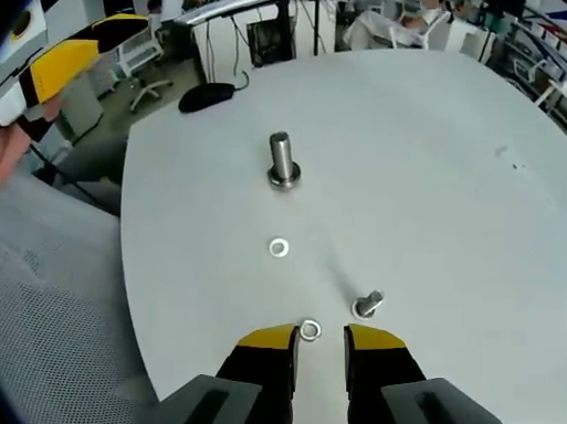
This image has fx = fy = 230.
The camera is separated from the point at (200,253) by 23 cm.
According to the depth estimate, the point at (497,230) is 20 cm from the camera.
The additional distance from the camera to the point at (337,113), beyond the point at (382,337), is 25 cm.
